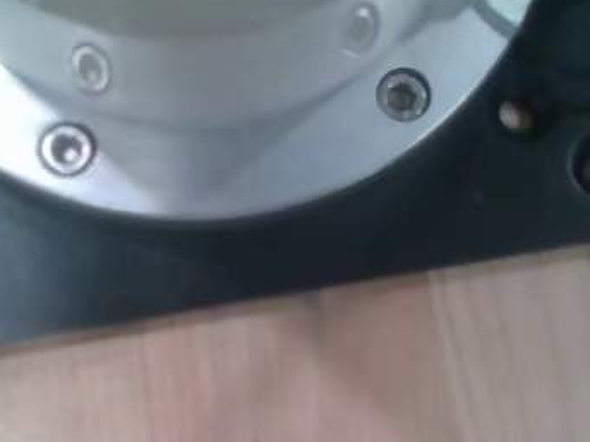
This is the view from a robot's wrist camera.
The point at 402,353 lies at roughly 17.9 centimetres from the camera.
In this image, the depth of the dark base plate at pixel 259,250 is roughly 17.6 centimetres.
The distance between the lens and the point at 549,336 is 18.0 centimetres.
